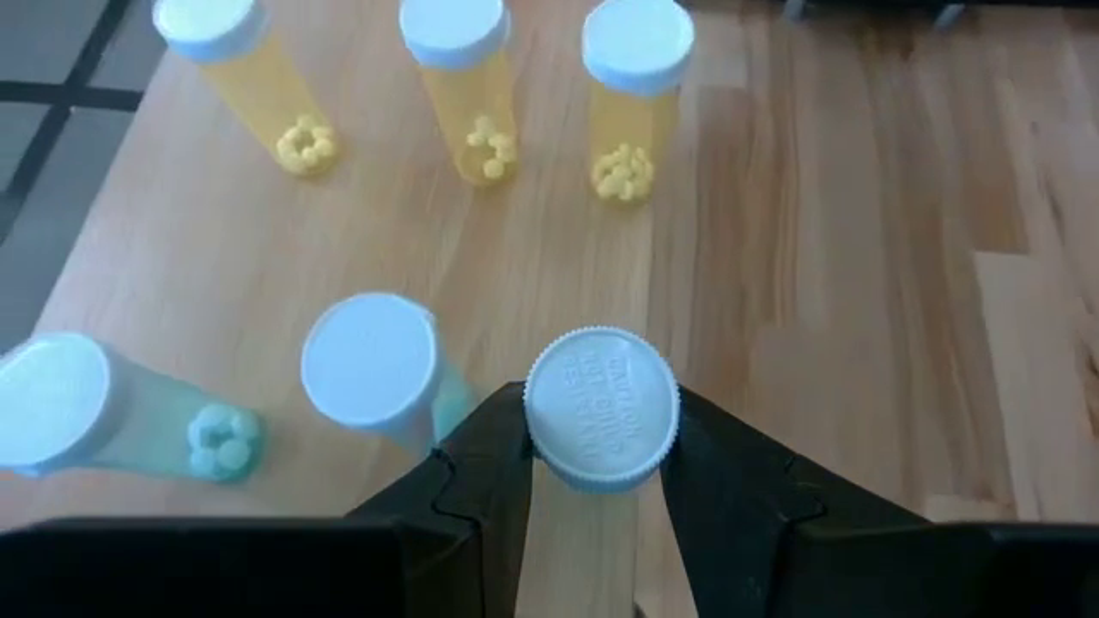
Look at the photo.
To correct an aim that landed on the white cap at [601, 395] when the yellow bottle at [215, 31] was the target, which way in the image should it move, left or right? left
Which would a tape measure from the camera show a bigger reading for, the white cap at [601, 395] or the yellow bottle at [215, 31]? the yellow bottle
If you're looking at the white cap at [601, 395] in the image and want to look at the yellow bottle at [215, 31] next, which way do you shift your gaze, right or left? left
Suppose someone stood far beyond both objects, looking straight back toward the camera. Which would be farther from them, the yellow bottle at [215, 31] or the white cap at [601, 395]? the white cap
